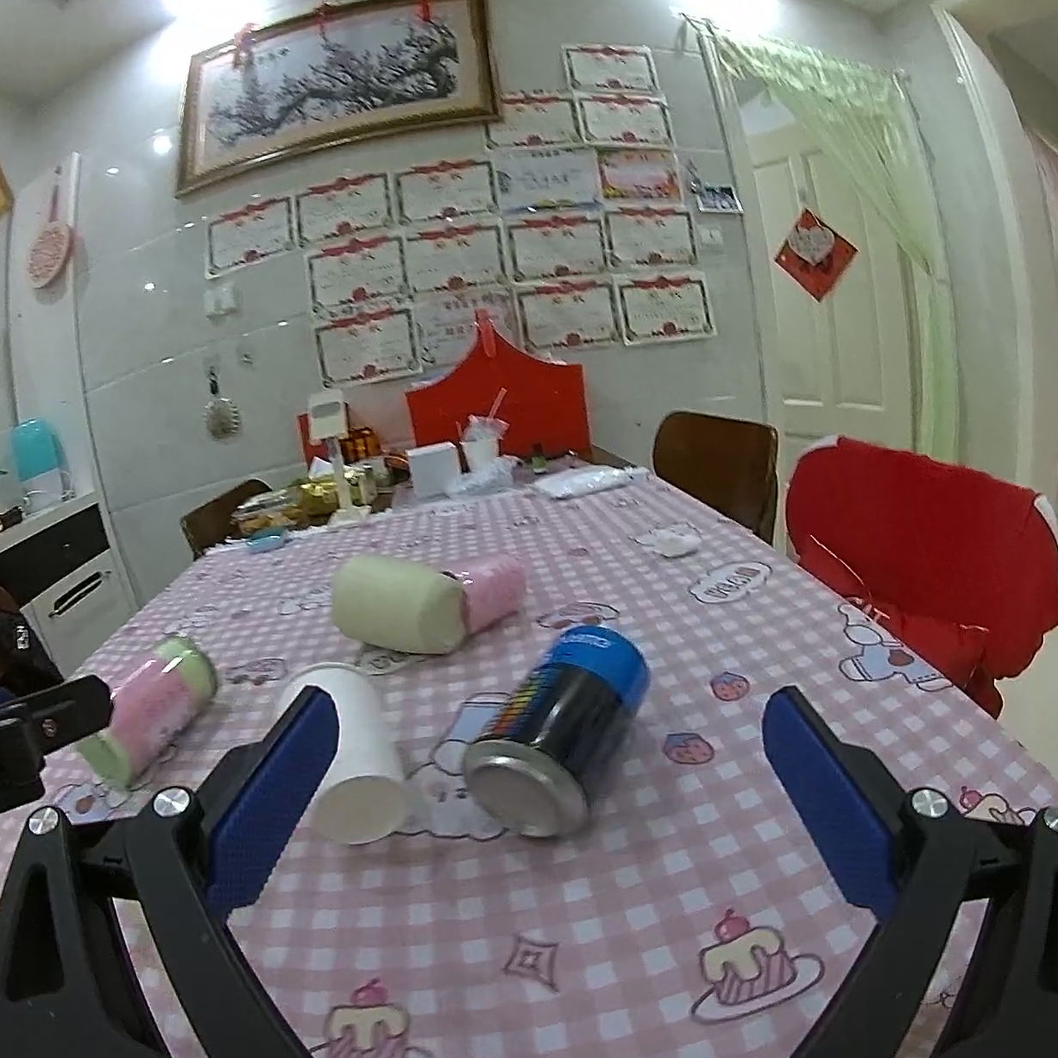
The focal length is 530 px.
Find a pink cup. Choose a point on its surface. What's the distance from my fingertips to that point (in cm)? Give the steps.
Where the fingertips would meet: at (552, 689), depth ≈ 12.9 cm
Pink cup: at (496, 580), depth ≈ 44.9 cm
Ahead = object depth - fingertip depth = 44.9 - 12.9 = 32.0 cm
Right of the fingertips ≈ -4.4 cm
Down from the fingertips ≈ -0.5 cm
Total distance = √(ahead² + right² + down²) = √(32.0² + (-4.4)² + (-0.5)²) = 32.3 cm
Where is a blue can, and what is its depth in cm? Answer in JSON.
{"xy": [539, 763], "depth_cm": 21.3}
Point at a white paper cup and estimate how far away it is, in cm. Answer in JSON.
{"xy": [357, 802], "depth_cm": 22.7}
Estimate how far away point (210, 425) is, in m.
1.264
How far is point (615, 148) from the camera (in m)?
1.205
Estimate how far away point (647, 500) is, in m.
0.767
